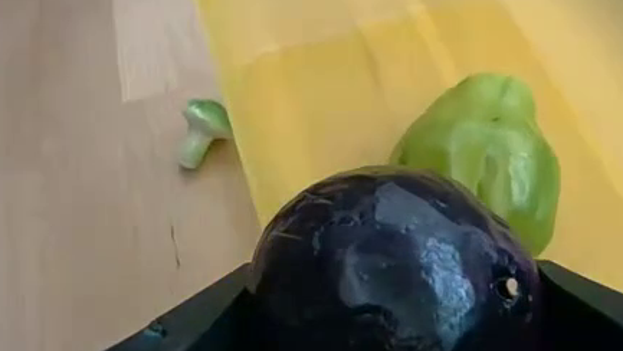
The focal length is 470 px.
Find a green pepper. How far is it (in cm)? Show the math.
Pixel: (474, 141)
Edge pixels: (431, 105), (559, 188)
Span in pixels = sqrt((559 - 431)^2 + (188 - 105)^2) = 153 px
Physical span: about 6.4 cm
Depth = focal length * physical span / span in pixels = 470 * 6.4 / 153 = 19.7 cm
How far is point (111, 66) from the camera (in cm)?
28.5
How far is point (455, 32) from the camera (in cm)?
28.6
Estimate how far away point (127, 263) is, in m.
0.229
